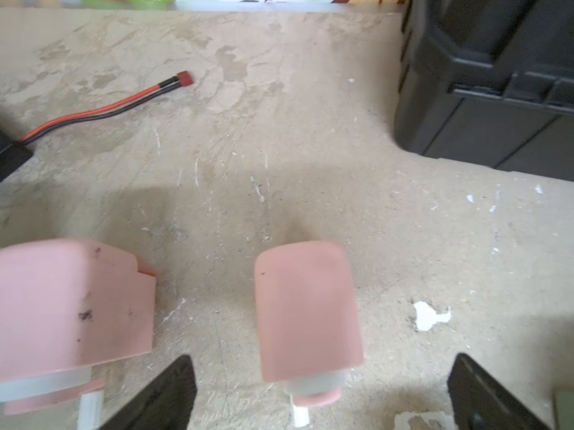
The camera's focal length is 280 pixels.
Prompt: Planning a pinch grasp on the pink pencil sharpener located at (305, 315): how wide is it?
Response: about 5.2 centimetres

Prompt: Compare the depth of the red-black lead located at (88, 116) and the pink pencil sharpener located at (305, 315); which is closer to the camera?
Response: the pink pencil sharpener

